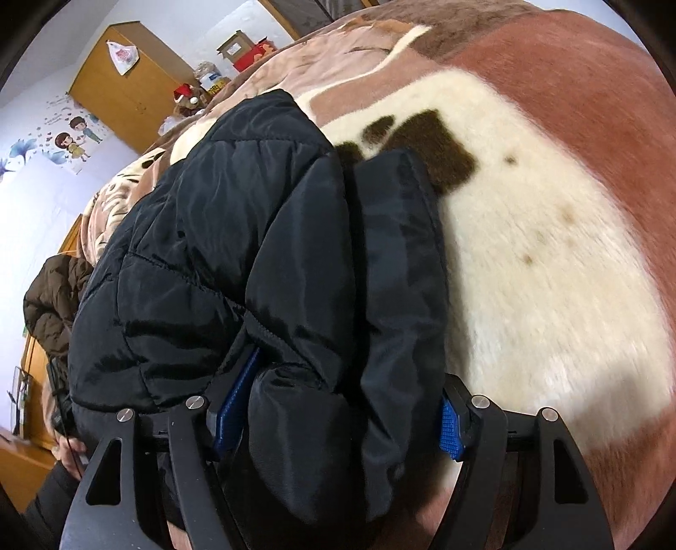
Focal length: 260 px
So which is further, the surface at [419, 315] or the surface at [256, 180]?
The surface at [256, 180]
So which is further, the surface at [445, 381] or the surface at [197, 281]?
The surface at [197, 281]
So which is further, the surface at [168, 305] or the surface at [543, 189]?
The surface at [168, 305]
So how far away from us is the surface at [272, 169] in this picture?
0.102 m
